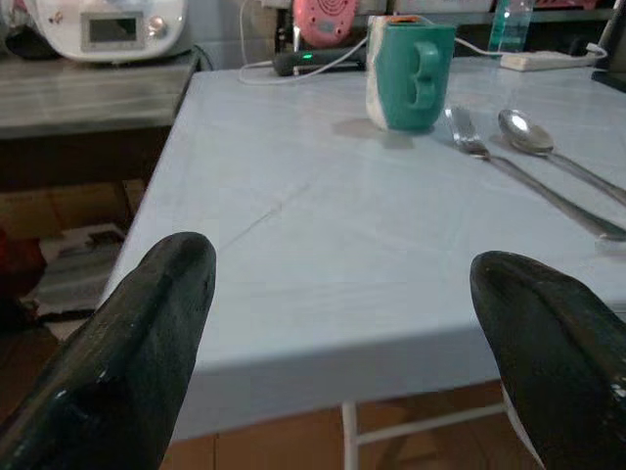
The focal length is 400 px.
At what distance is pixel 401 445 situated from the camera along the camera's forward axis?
2.835 feet

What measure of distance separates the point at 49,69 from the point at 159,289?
98.2 centimetres

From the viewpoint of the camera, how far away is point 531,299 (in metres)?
0.077

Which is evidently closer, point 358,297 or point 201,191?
point 358,297

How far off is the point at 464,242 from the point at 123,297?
19.6 cm

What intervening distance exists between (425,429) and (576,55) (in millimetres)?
833

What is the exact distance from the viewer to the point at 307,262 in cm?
21.2

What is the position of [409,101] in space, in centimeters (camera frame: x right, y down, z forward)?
(8.4, -12.0, 36.3)

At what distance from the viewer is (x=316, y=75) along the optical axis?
0.701 m

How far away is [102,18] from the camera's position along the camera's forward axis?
31.27 inches

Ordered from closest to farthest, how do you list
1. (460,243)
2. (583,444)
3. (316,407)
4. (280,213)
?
1. (583,444)
2. (316,407)
3. (460,243)
4. (280,213)

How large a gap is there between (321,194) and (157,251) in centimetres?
20.4

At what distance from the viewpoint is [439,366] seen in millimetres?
171

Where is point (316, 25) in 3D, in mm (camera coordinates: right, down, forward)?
(0, -382, 732)

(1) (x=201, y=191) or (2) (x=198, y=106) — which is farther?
(2) (x=198, y=106)

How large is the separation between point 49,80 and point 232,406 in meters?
0.792

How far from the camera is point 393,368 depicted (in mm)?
167

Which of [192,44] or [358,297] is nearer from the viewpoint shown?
[358,297]

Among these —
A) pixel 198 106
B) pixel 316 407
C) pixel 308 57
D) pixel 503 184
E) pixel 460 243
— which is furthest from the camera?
pixel 308 57

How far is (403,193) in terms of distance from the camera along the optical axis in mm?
284

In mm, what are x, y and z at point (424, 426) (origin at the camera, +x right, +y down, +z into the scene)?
(241, 432, 893)

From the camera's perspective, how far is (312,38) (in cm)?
74.3

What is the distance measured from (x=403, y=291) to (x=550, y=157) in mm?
238
